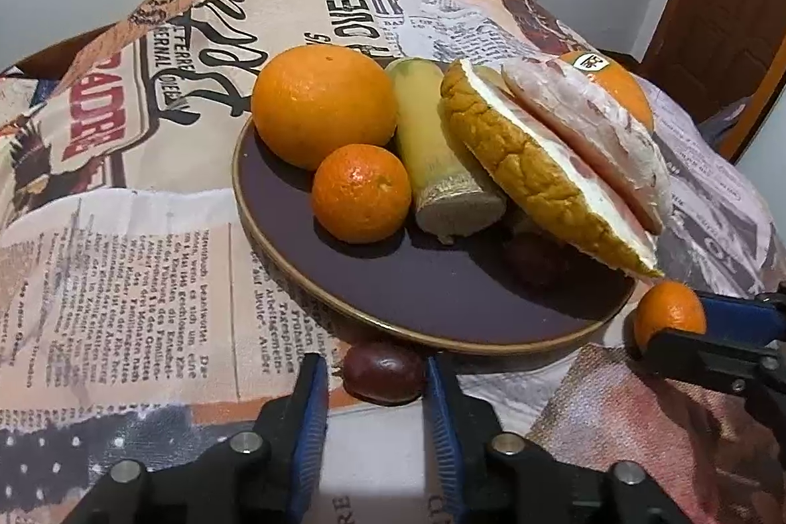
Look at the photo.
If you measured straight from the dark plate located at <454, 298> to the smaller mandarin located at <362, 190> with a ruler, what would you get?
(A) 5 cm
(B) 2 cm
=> A
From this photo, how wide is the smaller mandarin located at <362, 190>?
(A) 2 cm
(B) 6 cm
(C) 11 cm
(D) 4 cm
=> D
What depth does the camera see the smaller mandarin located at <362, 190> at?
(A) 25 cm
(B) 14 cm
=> B
